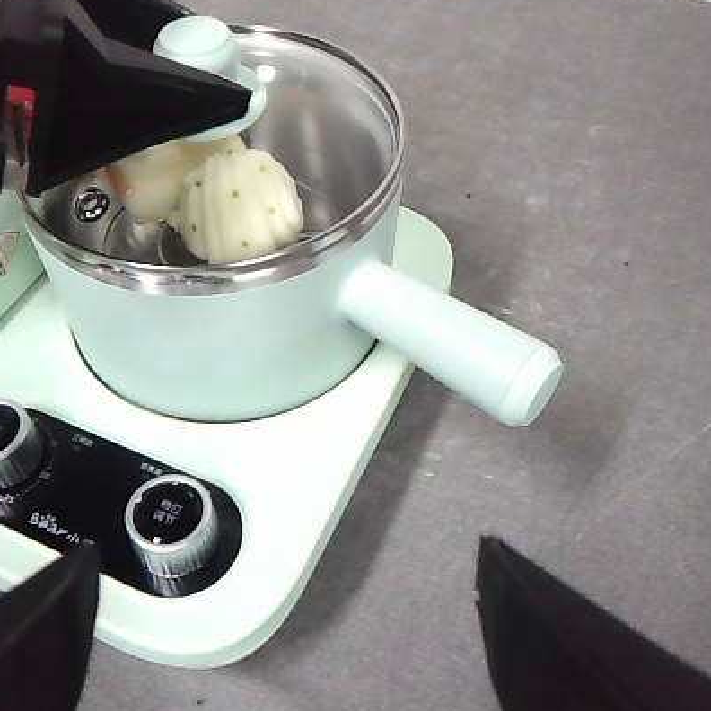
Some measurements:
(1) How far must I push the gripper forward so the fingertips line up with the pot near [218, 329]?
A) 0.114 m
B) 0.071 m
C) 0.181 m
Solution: C
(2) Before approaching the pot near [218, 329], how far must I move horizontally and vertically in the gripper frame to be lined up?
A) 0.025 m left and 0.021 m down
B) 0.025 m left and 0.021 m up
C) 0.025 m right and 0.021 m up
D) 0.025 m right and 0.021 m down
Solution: A
